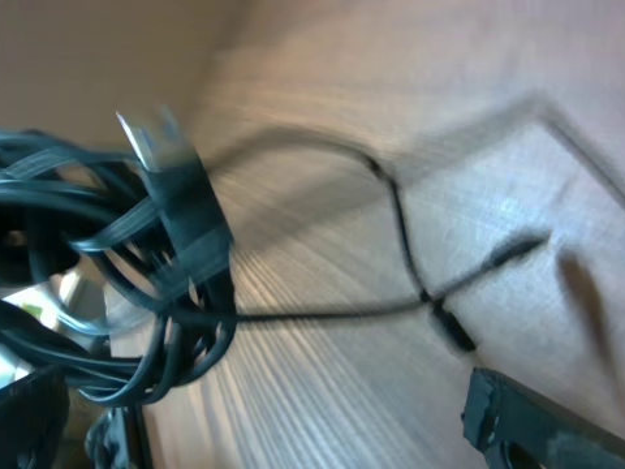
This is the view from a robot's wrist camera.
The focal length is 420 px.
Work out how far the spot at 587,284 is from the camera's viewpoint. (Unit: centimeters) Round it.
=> roughly 18 centimeters
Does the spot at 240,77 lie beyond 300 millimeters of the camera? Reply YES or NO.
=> YES
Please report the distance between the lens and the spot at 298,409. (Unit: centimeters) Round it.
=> roughly 28 centimeters
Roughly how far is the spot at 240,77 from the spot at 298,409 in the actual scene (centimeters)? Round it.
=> roughly 51 centimeters
